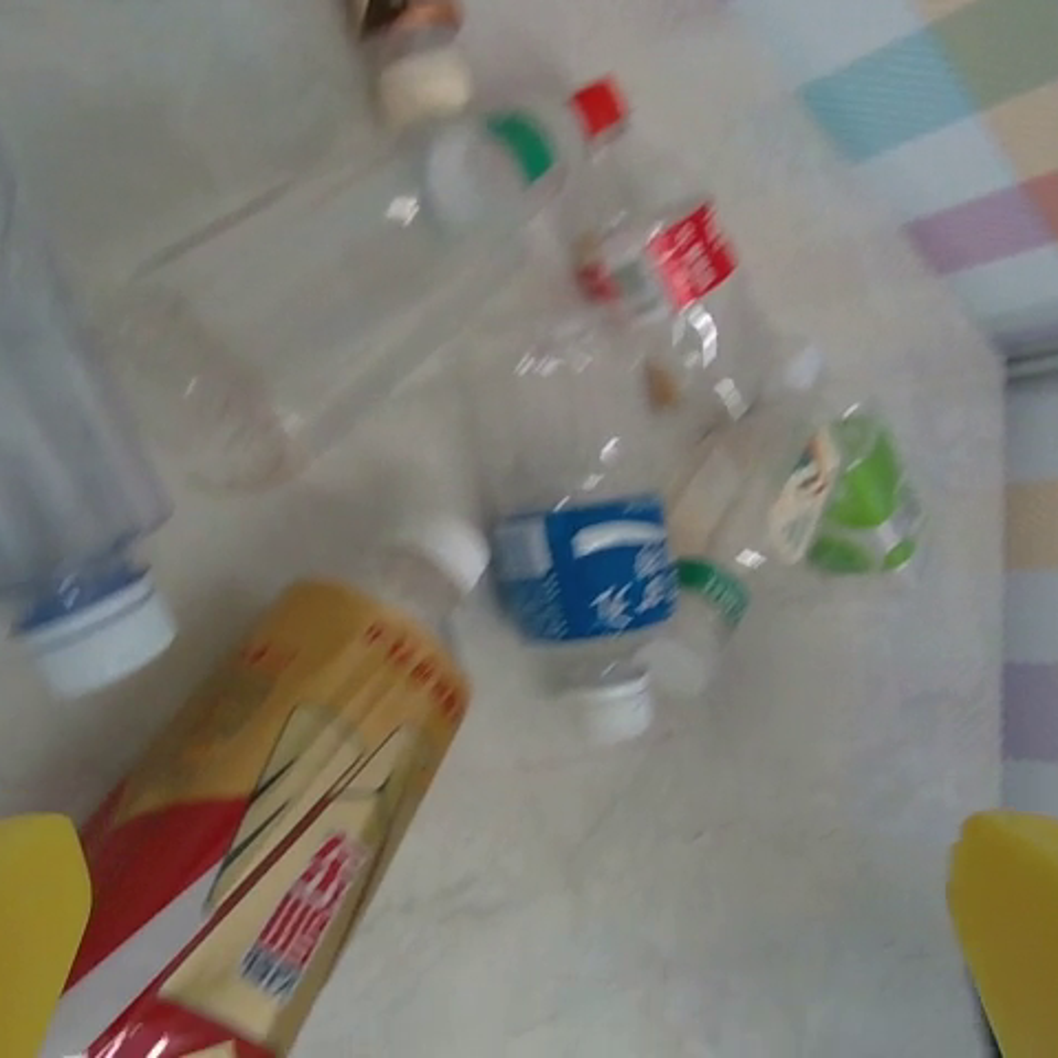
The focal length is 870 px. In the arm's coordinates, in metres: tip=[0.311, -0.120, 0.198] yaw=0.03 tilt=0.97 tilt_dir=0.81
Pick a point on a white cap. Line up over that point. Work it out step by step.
White cap: at (89, 649)
Where the gripper would land: (2, 757)
Error right in the picture ≈ 0.005 m
Error up in the picture ≈ 0.027 m
Picture right, in the arm's axes = (cos(yaw), sin(yaw)) = (cos(0.03), sin(0.03)) = (1.000, 0.030)
Picture up, in the arm's axes = (-sin(yaw), cos(yaw)) = (-0.030, 1.000)
Move = error right · picture right + error up · picture up = 0.005 · (1.000, 0.030) + 0.027 · (-0.030, 1.000) = (0.004, 0.027) m
New position = tip + move = (0.311, -0.120) + (0.004, 0.027) = (0.315, -0.093) m
Distance to move = √(0.004² + 0.027²) = 0.027 m
Already lined up (within 0.02 m)? 0.027 ≥ 0.02, so no
